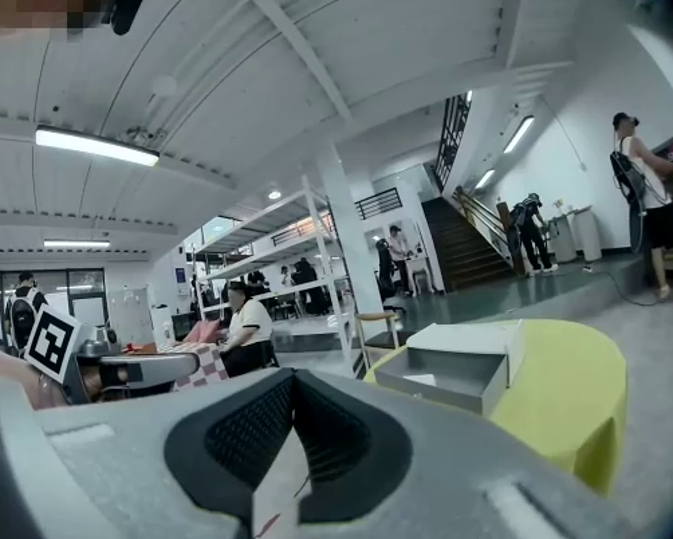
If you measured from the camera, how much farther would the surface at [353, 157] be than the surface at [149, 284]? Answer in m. approx. 3.21 meters
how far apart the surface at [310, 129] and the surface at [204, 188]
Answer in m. approx. 1.83 meters
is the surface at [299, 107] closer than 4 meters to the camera yes
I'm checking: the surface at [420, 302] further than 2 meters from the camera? yes
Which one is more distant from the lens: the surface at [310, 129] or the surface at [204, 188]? the surface at [204, 188]
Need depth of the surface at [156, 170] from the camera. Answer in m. approx. 1.77 meters
